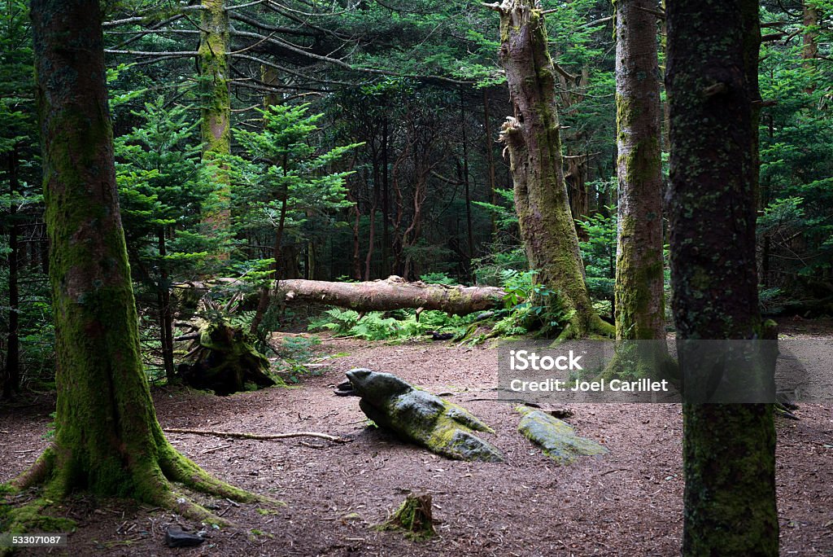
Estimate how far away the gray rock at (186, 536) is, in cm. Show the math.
Opposite edges: (164, 537), (204, 537)
Real span: about 22.3 cm
Apparent span = 204 - 164 = 40 px
Focal length: about 600 px
Depth = focal length * real span / apparent span = 600 * 22.3 / 40 = 334.5 cm
